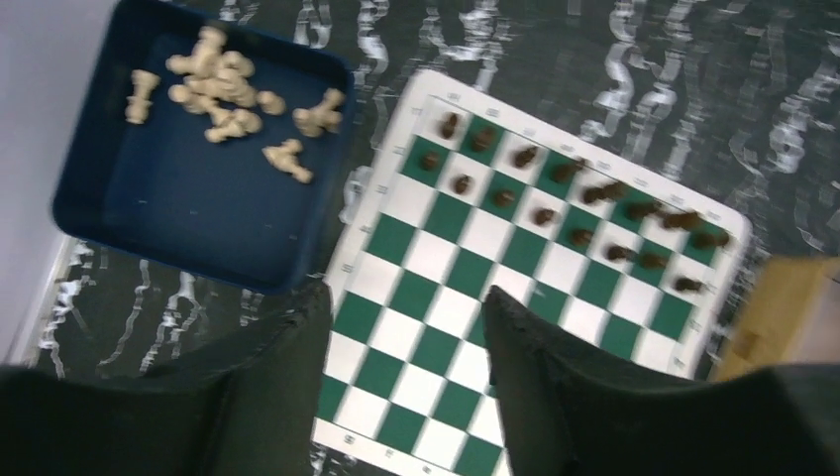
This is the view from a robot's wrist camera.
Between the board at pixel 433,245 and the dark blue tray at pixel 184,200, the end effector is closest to the board.
